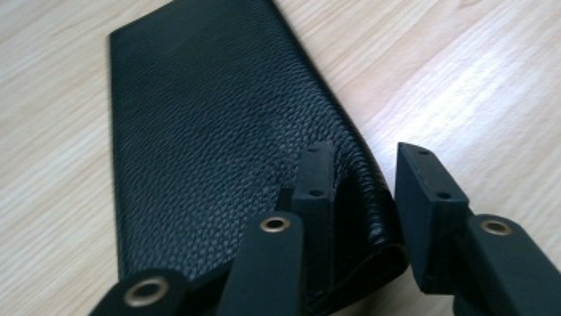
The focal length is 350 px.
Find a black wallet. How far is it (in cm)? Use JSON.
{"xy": [225, 101], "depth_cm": 15.3}
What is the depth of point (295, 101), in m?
0.136
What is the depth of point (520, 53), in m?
0.144
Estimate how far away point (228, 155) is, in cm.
13.0
